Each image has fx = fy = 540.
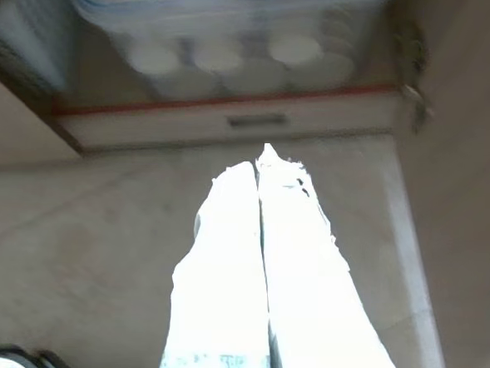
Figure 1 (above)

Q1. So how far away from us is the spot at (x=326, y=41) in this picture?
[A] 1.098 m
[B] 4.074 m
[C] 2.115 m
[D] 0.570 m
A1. [D] 0.570 m

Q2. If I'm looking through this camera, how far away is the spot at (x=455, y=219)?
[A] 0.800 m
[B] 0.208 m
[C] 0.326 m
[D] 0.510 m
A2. [D] 0.510 m

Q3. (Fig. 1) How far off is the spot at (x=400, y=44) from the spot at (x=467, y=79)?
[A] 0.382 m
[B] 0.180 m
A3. [B] 0.180 m

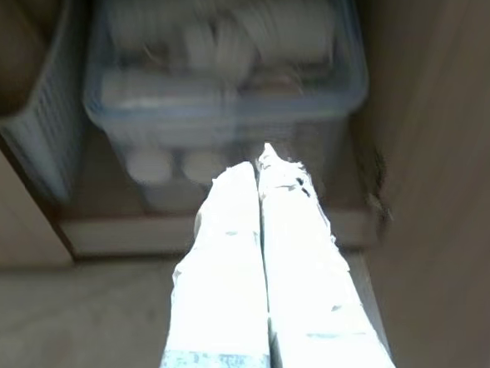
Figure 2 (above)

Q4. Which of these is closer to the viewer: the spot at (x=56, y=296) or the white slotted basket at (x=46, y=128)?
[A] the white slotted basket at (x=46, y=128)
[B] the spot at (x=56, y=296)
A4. [A] the white slotted basket at (x=46, y=128)

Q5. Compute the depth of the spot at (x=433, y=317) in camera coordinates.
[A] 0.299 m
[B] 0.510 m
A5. [B] 0.510 m

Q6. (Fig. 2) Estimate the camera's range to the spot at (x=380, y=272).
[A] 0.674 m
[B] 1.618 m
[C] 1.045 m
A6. [A] 0.674 m

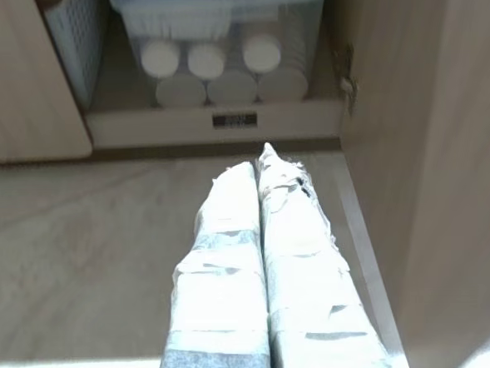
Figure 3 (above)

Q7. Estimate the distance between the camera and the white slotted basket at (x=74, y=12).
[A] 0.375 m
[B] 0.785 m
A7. [B] 0.785 m

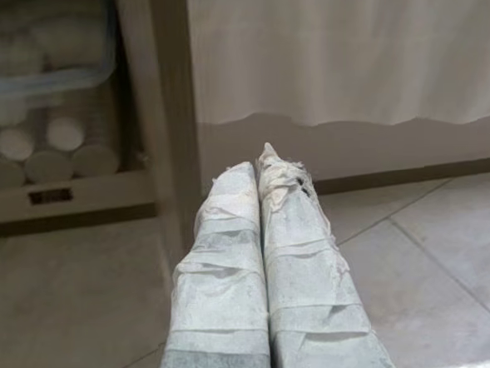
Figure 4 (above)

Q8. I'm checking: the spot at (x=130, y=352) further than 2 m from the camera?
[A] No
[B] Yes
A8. [A] No

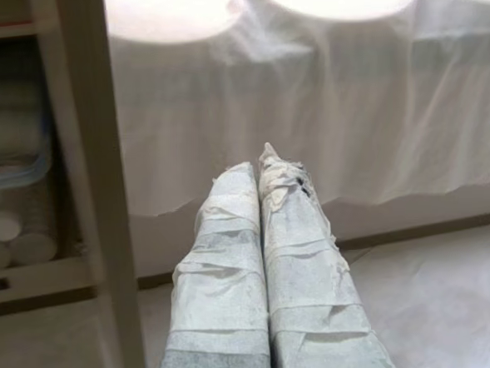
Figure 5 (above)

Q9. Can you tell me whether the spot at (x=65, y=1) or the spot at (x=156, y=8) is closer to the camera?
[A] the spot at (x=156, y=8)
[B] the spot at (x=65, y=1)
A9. [B] the spot at (x=65, y=1)

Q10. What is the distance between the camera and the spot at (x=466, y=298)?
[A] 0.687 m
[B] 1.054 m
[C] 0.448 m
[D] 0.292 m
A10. [B] 1.054 m

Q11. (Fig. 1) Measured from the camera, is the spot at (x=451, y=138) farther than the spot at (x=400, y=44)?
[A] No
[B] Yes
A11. [A] No

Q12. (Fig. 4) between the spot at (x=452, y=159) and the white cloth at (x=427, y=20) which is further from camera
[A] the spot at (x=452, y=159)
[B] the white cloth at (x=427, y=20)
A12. [A] the spot at (x=452, y=159)

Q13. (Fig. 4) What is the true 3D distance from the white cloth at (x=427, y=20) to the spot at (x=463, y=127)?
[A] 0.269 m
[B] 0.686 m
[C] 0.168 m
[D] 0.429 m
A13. [A] 0.269 m

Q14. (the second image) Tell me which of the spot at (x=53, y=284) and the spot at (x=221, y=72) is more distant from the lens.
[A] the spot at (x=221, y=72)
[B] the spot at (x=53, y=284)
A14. [B] the spot at (x=53, y=284)

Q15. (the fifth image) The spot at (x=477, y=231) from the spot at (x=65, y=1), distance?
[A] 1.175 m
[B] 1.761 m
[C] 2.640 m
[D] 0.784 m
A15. [A] 1.175 m

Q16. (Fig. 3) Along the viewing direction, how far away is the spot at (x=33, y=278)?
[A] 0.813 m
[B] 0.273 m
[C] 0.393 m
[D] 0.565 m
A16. [A] 0.813 m

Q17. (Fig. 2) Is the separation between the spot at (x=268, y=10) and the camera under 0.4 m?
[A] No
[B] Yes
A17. [A] No

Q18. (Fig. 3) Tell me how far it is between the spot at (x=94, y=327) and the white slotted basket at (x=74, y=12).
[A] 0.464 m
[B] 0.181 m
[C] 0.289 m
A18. [A] 0.464 m

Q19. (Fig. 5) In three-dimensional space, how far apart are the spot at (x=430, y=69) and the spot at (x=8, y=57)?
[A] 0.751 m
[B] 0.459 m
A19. [A] 0.751 m

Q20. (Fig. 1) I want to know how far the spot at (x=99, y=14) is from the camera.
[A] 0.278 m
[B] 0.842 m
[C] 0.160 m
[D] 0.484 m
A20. [D] 0.484 m

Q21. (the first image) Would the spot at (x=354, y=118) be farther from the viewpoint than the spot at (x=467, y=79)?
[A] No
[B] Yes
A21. [B] Yes

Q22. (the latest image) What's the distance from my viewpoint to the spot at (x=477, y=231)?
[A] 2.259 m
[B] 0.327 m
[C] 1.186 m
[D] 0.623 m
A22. [C] 1.186 m

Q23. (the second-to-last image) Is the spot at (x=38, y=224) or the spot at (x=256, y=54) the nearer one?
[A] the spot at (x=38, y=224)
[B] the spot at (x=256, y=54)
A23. [B] the spot at (x=256, y=54)

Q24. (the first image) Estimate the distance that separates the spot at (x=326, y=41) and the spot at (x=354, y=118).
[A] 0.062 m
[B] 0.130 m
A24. [B] 0.130 m

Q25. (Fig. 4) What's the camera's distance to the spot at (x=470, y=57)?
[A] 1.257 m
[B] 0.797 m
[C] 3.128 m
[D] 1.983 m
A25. [B] 0.797 m

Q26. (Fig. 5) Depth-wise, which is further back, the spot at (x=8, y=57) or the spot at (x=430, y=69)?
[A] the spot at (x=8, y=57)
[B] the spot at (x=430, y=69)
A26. [A] the spot at (x=8, y=57)

